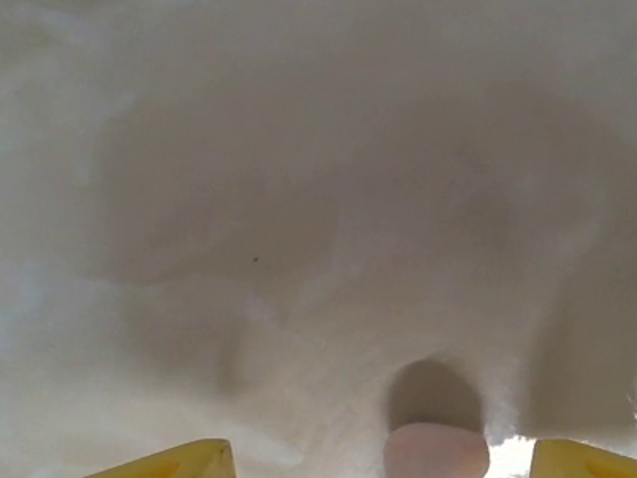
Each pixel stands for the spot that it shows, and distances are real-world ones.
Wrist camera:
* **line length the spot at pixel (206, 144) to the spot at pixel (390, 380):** 47 millimeters
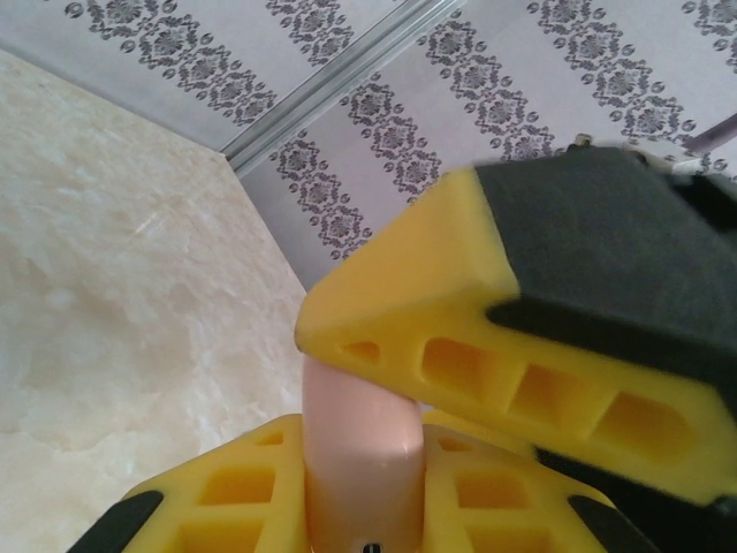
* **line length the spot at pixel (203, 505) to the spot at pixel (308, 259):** 610 millimeters
